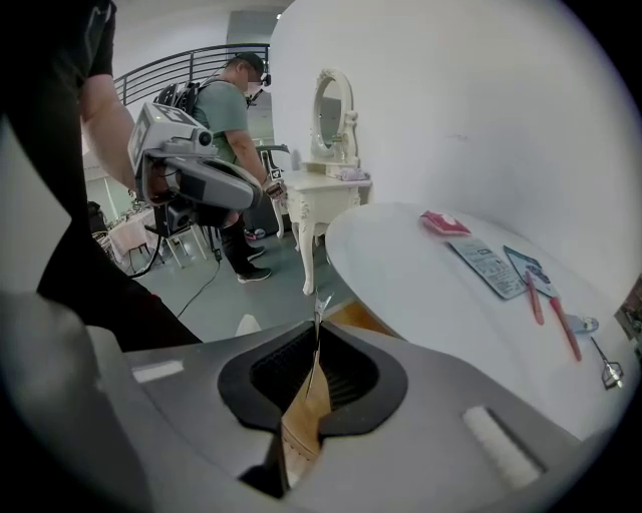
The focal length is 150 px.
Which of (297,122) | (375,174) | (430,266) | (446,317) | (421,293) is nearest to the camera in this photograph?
(446,317)

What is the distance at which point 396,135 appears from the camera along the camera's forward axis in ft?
1.939

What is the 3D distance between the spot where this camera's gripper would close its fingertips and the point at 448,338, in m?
0.132

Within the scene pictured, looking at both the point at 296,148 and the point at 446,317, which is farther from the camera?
the point at 296,148

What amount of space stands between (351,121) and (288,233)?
5.003ft

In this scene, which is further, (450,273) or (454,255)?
(454,255)

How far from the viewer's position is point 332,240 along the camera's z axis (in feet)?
0.886

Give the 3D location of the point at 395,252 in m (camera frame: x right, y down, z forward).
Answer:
(0.119, -0.001, 0.229)

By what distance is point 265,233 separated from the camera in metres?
1.981

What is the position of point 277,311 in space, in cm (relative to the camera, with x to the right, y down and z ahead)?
(-31.7, 41.6, 103.0)

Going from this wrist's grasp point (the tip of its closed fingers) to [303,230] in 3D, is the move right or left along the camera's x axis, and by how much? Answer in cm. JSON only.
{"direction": "left", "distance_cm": 9.4}

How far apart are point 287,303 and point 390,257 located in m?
1.003

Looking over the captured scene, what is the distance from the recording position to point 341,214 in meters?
0.378

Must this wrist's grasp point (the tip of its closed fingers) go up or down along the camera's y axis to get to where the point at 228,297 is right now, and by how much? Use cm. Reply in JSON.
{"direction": "down", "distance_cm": 31.6}

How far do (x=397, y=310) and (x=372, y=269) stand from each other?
70 mm

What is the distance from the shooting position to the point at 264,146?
149.1 centimetres

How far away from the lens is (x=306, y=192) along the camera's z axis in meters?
0.730

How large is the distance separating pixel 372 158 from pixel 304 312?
1.081 metres

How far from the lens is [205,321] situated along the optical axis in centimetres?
93.9

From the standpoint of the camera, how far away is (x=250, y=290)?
1209mm

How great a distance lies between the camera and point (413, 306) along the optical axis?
0.478ft

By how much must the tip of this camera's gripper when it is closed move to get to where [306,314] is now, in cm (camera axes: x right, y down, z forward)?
(-9.5, 36.4, 89.1)

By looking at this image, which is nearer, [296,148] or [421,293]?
[421,293]

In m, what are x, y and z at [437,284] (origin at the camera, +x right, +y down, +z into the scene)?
(0.151, 0.040, 0.166)

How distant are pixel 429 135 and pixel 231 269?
6.028ft

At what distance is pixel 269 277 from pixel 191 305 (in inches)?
30.15

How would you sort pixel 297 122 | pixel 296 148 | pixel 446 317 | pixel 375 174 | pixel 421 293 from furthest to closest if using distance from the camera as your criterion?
pixel 296 148 > pixel 297 122 > pixel 375 174 > pixel 421 293 > pixel 446 317
